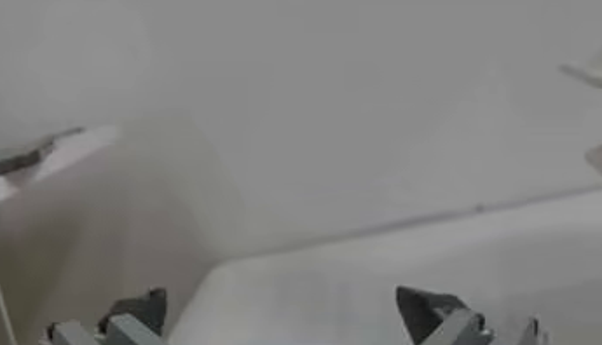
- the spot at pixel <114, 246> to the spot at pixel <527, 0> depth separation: 13.5 centimeters.
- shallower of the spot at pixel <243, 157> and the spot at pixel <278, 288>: The spot at pixel <278, 288>.
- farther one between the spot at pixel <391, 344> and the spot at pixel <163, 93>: The spot at pixel <163, 93>.
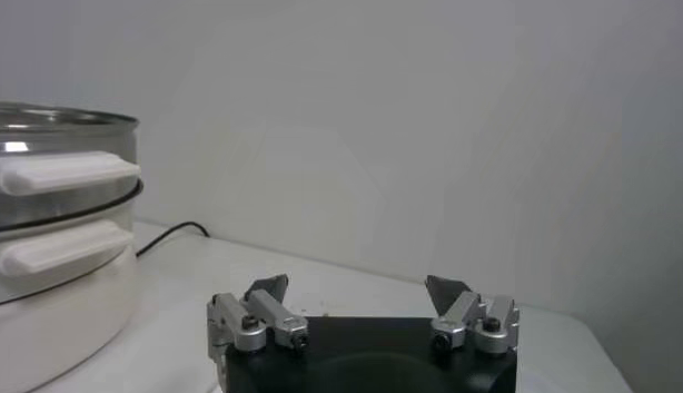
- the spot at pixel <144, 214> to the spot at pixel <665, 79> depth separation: 29.6 centimeters.
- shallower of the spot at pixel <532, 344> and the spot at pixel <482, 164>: The spot at pixel <532, 344>.
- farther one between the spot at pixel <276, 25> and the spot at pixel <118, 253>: The spot at pixel <276, 25>.
